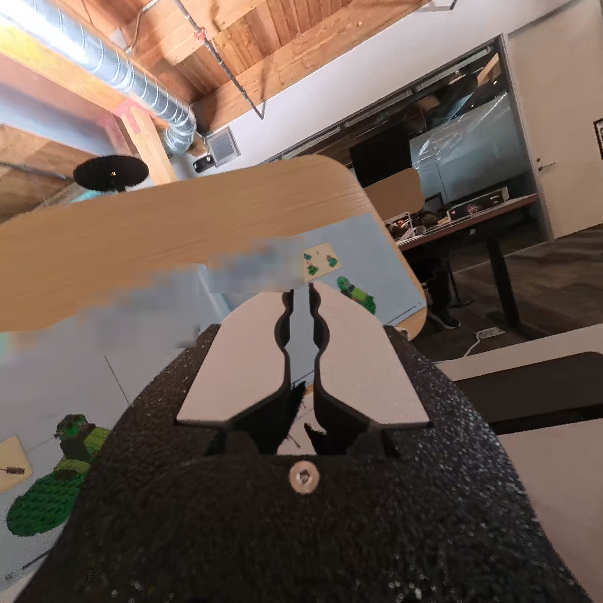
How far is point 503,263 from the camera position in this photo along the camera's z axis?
1.656 meters

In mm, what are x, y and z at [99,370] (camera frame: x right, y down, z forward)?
(-135, 46, 170)

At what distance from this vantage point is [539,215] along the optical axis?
317.3 cm

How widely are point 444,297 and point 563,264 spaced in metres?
1.456

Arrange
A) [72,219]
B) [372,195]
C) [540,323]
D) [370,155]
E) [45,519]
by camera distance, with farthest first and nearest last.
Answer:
[540,323], [372,195], [370,155], [72,219], [45,519]

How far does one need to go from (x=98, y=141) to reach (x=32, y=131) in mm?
538

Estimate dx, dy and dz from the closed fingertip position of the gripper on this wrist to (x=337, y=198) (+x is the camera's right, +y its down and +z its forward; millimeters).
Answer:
(40, -107, 142)

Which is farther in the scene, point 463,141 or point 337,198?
point 463,141

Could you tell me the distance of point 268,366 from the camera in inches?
3.08

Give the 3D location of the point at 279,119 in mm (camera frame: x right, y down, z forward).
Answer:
(-296, -2431, 3380)

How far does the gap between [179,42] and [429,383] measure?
10.840ft

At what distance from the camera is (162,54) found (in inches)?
88.54

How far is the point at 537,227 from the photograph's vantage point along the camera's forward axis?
10.726 feet

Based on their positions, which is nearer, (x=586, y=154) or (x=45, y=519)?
(x=45, y=519)

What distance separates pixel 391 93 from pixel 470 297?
103.82 inches

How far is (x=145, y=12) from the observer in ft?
7.159

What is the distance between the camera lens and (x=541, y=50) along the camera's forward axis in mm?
2810

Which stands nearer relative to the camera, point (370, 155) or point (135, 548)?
point (135, 548)

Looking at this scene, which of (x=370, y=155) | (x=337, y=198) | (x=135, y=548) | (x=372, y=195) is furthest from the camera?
(x=372, y=195)

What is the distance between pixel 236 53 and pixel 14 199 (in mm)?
3948

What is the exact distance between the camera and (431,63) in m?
2.983

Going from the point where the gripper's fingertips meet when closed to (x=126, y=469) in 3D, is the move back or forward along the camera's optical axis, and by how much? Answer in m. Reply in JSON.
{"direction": "back", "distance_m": 0.090}

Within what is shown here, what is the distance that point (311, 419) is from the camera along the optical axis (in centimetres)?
44.0

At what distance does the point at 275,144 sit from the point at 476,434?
13.341ft

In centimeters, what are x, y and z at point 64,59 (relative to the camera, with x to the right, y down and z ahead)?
(-167.9, -171.4, 179.2)

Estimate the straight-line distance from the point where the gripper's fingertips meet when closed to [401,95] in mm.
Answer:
4171

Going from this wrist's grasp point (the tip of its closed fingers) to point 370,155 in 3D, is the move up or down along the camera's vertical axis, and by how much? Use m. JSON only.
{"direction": "up", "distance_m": 0.740}
